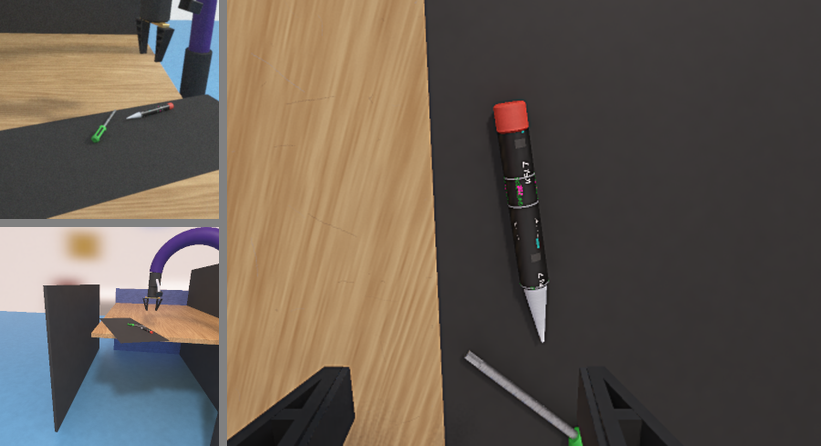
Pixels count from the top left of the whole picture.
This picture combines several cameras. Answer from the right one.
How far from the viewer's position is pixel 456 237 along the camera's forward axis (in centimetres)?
22.9

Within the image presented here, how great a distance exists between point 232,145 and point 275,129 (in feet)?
0.08

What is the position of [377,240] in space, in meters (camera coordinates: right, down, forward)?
(-0.076, 0.009, 0.227)

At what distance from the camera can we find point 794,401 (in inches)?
10.80

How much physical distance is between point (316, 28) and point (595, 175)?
0.483ft

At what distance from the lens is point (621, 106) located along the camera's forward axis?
212 millimetres

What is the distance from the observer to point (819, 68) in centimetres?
21.1

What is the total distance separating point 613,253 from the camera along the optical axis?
0.24 m

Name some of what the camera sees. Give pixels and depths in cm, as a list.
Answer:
- screwdriver (530, 401): 25.2 cm
- marker (523, 205): 20.9 cm

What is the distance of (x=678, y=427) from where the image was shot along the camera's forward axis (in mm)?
276

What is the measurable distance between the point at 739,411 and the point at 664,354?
0.06 meters

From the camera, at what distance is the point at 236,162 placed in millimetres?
210

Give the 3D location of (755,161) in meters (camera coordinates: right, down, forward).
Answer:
(0.115, -0.031, 0.224)

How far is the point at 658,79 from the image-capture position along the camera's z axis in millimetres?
208

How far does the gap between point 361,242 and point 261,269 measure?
0.06m
